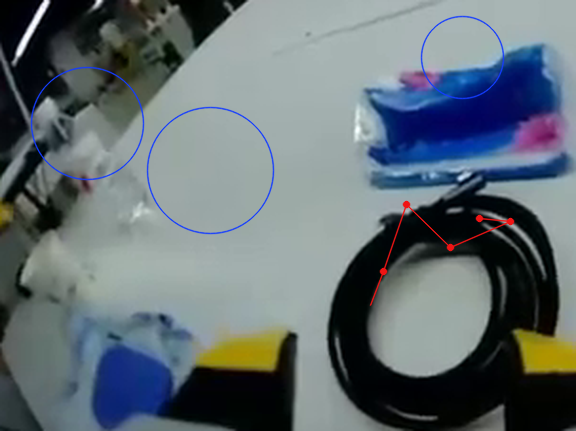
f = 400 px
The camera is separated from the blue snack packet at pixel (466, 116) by 220 millimetres.
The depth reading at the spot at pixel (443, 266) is 188 millimetres.
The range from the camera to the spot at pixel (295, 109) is 398 millimetres.
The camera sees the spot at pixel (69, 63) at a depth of 4871 millimetres.
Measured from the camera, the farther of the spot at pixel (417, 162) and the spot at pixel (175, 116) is the spot at pixel (175, 116).
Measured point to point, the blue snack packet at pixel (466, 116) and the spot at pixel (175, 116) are 540 millimetres apart.
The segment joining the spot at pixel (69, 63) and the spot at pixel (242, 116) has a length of 5780 millimetres.
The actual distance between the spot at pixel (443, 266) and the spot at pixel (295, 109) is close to 260 millimetres.
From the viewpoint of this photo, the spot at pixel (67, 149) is 396 millimetres away.
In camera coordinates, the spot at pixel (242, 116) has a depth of 472 millimetres.
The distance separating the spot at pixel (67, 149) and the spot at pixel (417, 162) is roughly 370 millimetres.
